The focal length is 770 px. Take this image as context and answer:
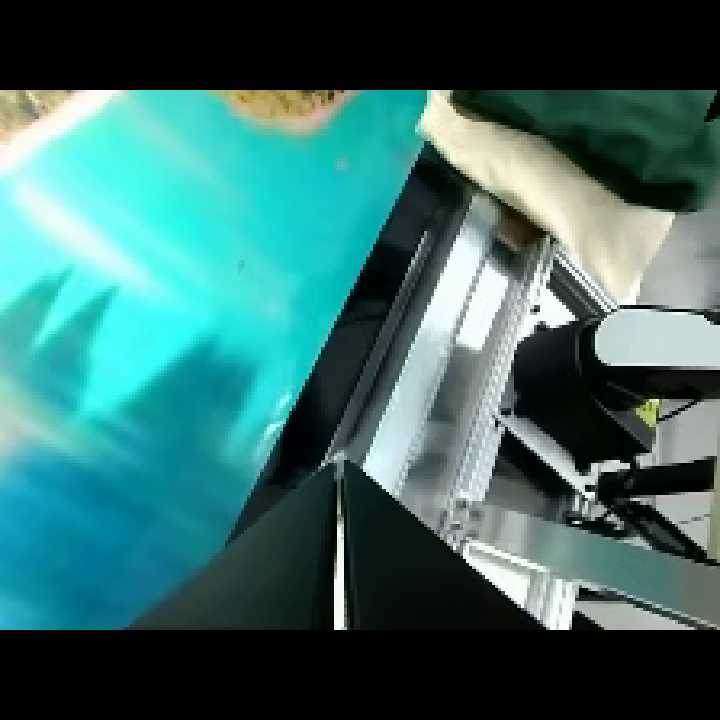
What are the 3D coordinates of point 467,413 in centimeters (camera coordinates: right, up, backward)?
(12.3, -3.8, -71.0)

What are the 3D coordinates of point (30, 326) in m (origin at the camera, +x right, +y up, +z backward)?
(-0.199, 0.029, -0.506)

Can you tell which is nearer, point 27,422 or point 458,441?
point 27,422

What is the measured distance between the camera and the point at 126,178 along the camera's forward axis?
1.885ft

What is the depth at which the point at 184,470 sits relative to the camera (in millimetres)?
546

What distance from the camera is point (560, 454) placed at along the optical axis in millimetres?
740

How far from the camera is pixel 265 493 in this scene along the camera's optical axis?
0.582 metres

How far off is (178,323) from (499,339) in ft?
1.097

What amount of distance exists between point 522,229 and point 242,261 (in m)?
0.360

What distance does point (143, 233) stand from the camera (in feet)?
1.878

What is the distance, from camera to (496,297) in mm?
788

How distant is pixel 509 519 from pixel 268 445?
196 millimetres

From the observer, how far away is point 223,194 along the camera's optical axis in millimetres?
625

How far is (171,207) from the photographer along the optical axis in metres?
0.593

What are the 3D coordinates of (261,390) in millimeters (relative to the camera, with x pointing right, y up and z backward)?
(-56, -15, -602)

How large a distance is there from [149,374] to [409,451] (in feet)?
0.762

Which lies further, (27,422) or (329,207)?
(329,207)

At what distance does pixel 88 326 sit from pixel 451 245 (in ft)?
1.251

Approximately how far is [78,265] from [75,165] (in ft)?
0.248

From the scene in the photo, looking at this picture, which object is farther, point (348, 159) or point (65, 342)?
point (348, 159)

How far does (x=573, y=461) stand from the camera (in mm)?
749
